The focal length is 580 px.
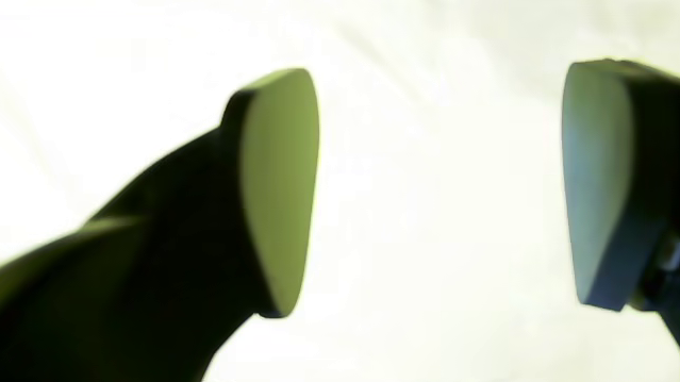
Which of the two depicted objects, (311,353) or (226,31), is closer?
(226,31)

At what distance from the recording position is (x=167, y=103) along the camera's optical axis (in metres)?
0.262

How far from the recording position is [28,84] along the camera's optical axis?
302 mm

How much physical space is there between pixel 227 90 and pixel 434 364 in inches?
8.31

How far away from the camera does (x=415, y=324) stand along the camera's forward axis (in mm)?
322

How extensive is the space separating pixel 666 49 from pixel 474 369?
0.793 ft

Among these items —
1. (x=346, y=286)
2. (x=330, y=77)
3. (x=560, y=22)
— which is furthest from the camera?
(x=346, y=286)

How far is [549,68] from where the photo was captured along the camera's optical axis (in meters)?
0.163

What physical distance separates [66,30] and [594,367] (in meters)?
0.284

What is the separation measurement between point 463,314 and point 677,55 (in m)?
0.183

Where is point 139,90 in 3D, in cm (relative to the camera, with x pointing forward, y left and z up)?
(26.3, 8.2, 4.3)

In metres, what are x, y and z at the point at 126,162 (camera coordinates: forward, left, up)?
(0.316, 0.104, 0.015)

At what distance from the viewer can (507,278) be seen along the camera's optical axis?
0.833 feet

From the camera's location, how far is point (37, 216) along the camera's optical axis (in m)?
0.428

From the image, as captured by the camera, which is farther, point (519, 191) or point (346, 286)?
point (346, 286)

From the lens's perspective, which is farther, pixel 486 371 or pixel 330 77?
pixel 486 371

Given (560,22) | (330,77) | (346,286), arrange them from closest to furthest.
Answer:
1. (560,22)
2. (330,77)
3. (346,286)

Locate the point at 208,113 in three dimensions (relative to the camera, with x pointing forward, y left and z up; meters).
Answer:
(0.256, 0.053, 0.033)

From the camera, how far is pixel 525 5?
0.152 metres

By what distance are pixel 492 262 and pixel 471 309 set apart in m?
0.046

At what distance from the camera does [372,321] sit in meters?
0.343

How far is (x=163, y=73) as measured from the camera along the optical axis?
0.814 ft

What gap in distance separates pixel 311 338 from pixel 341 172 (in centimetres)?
18.5
